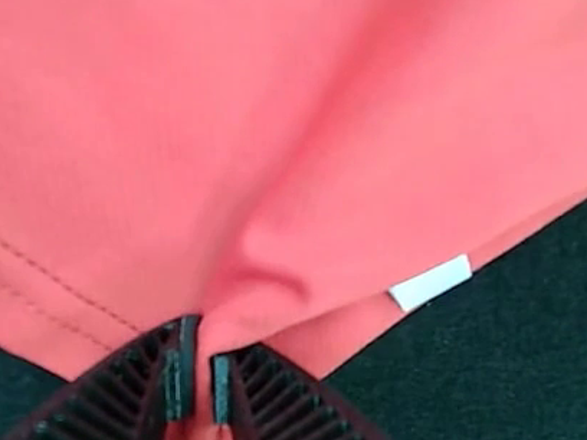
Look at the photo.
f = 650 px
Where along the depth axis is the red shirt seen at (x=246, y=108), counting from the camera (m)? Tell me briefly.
0.12 m or so.

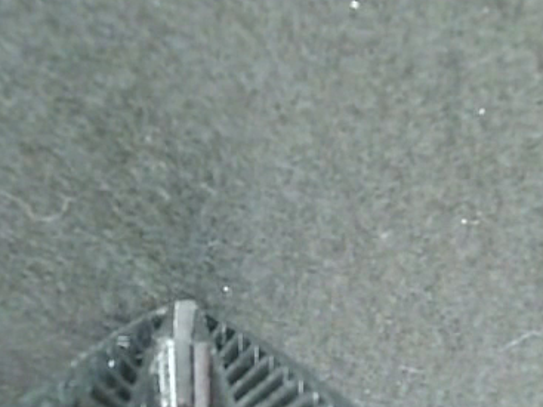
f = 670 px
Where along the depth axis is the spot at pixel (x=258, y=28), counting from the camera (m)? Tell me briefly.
0.13 m or so.

